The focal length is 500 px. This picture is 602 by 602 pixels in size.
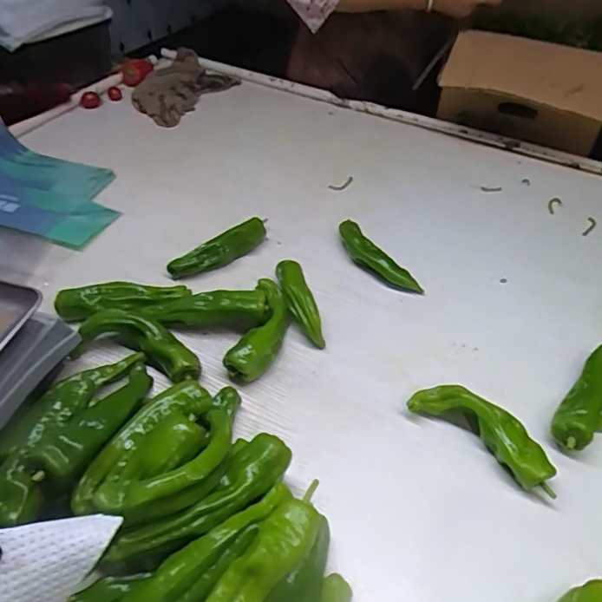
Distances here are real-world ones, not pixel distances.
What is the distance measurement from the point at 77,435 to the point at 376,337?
0.35 metres

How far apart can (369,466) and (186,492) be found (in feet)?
0.66

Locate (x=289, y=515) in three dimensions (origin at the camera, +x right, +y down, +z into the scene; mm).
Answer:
(-9, 169, 396)

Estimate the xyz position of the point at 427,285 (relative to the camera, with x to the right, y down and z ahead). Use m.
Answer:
(0.172, -0.021, 0.689)

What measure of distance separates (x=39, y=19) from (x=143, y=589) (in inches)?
43.95

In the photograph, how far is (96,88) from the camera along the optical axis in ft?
3.77

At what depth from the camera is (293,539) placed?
387 mm

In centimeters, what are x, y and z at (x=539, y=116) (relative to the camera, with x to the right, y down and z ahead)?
(44.2, -34.2, 93.6)

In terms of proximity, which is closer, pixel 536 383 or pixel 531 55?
pixel 536 383

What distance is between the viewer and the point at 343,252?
2.373ft

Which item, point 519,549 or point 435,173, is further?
point 435,173

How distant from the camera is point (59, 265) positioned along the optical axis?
0.75 meters

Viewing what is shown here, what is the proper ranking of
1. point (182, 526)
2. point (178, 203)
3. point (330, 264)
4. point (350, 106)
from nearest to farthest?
1. point (182, 526)
2. point (330, 264)
3. point (178, 203)
4. point (350, 106)

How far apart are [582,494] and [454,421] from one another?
5.32 inches

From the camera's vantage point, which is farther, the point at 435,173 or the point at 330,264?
the point at 435,173

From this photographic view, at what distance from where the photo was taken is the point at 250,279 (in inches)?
28.23

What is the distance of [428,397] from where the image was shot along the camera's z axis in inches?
21.34

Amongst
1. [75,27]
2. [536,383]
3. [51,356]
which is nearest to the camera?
[51,356]

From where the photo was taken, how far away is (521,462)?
48.3 centimetres

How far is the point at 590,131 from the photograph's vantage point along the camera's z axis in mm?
926

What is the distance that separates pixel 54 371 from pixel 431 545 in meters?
0.42

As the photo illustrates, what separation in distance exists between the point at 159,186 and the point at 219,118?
295 millimetres

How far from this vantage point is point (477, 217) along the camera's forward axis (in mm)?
803
